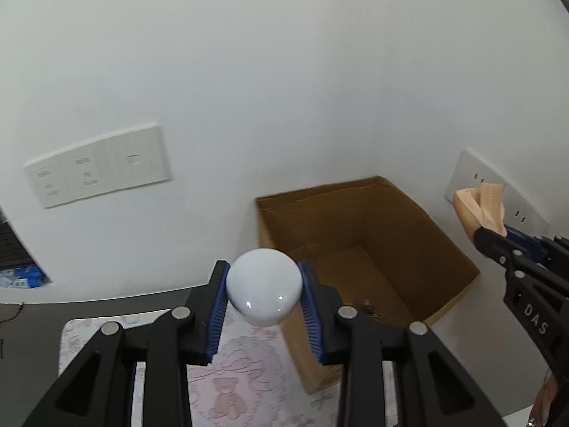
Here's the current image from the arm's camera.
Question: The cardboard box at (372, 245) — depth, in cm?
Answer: about 52.0 cm

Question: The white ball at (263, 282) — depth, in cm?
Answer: about 10.9 cm

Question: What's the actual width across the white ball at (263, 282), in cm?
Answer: about 3.6 cm

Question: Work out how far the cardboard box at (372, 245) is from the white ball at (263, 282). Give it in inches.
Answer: about 19.2 in

